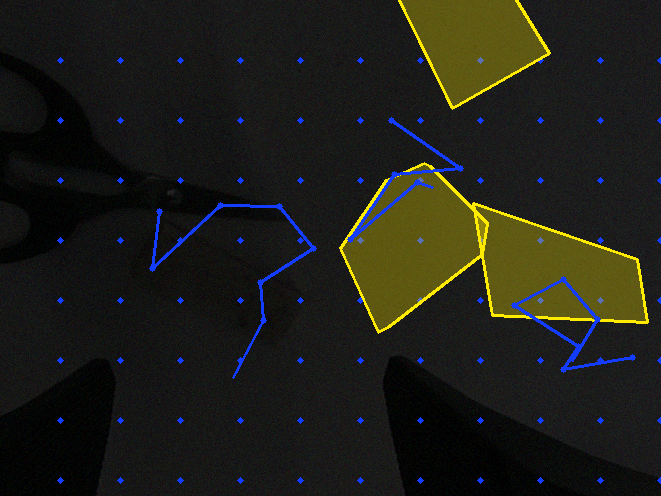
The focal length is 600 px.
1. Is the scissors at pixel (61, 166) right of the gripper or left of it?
I'd say left.
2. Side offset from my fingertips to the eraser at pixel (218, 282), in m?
Approximately 0.010 meters left.
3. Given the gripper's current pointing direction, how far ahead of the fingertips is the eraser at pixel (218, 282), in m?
0.037 meters forward.
